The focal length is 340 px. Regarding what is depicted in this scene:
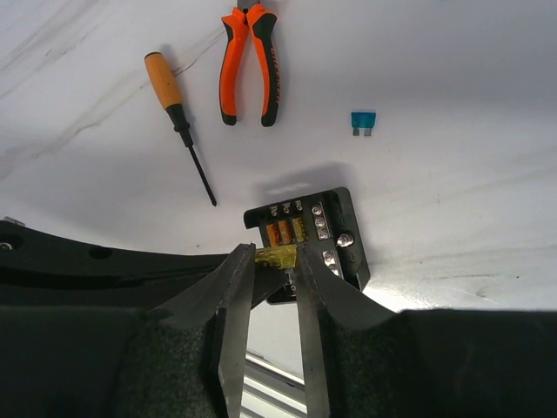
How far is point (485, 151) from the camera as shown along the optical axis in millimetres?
234

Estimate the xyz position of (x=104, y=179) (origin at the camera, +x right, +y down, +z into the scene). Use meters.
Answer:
(-0.216, -0.038, 0.416)

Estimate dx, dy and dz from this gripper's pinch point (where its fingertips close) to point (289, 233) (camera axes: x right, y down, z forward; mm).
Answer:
(12, 0, 130)

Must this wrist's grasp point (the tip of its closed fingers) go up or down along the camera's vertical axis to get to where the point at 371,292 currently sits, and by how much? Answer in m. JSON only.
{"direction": "down", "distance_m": 0.050}

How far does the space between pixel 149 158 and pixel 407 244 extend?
0.921 ft

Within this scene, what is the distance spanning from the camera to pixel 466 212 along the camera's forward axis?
0.246 metres

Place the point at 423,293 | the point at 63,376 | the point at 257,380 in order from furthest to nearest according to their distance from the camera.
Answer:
1. the point at 257,380
2. the point at 423,293
3. the point at 63,376

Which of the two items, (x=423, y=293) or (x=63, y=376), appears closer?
(x=63, y=376)

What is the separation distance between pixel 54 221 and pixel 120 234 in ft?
0.456

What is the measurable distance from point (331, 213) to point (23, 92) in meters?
0.465

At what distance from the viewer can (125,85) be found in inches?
14.72

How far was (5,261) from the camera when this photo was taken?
12.8 cm

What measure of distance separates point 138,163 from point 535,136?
36.6 centimetres

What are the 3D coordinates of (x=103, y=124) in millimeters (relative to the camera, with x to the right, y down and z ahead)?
(-210, -102, 401)

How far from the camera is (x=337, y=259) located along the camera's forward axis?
0.884 ft

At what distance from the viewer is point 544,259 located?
0.229 metres

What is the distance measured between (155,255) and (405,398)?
0.138 meters

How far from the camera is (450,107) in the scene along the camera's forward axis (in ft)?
0.785

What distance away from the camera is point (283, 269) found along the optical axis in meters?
0.157

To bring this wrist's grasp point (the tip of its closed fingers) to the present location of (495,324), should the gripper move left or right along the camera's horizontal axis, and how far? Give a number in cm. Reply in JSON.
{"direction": "right", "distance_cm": 2.7}

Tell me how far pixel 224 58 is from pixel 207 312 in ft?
0.876

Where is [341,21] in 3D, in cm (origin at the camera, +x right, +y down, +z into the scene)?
(4.7, -14.6, 26.1)

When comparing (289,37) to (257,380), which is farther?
(257,380)

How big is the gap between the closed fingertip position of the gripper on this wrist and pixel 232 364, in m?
0.064

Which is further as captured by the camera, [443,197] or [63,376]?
[443,197]

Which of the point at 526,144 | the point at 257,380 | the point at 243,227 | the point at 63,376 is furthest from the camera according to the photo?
the point at 257,380

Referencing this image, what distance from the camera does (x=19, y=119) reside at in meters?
0.477
